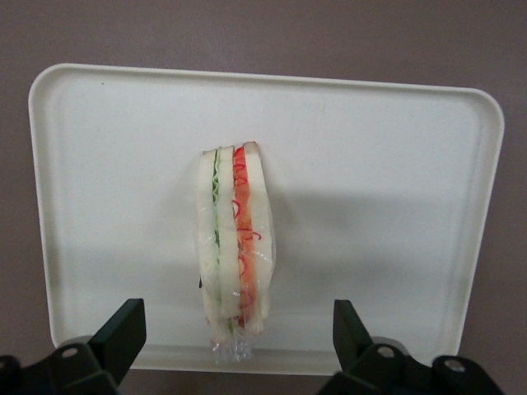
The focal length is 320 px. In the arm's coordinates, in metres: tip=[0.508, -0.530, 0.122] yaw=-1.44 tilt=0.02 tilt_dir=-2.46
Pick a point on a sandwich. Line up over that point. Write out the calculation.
Sandwich: pixel (235, 248)
Spot straight below the gripper: (246, 263)
Error right in the image ≈ -0.008 m
Error up in the image ≈ 0.010 m
Image right, in the arm's axes = (cos(yaw), sin(yaw)) = (cos(-1.44), sin(-1.44)) = (0.130, -0.991)
Image up, in the arm's axes = (-sin(yaw), cos(yaw)) = (0.991, 0.130)
Move = error right × image right + error up × image up = -0.008 × (0.130, -0.991) + 0.010 × (0.991, 0.130) = (0.009, 0.009) m
Goal = tip + move = (0.508, -0.530) + (0.009, 0.009) = (0.517, -0.521) m
Length of the move = √(0.009² + 0.009²) = 0.013 m
Lined up already (within 0.02 m)? 0.013 < 0.02, so yes
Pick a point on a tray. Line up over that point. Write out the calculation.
Tray: pixel (461, 164)
Spot straight below the gripper: (246, 263)
Error right in the image ≈ 0.181 m
Error up in the image ≈ 0.060 m
Image right, in the arm's axes = (cos(yaw), sin(yaw)) = (cos(-1.44), sin(-1.44)) = (0.130, -0.991)
Image up, in the arm's axes = (-sin(yaw), cos(yaw)) = (0.991, 0.130)
Move = error right × image right + error up × image up = 0.181 × (0.130, -0.991) + 0.060 × (0.991, 0.130) = (0.083, -0.172) m
Goal = tip + move = (0.508, -0.530) + (0.083, -0.172) = (0.591, -0.702) m
Length of the move = √(0.083² + (-0.172)²) = 0.191 m
Lined up already (within 0.02 m)? 0.191 ≥ 0.02, so no
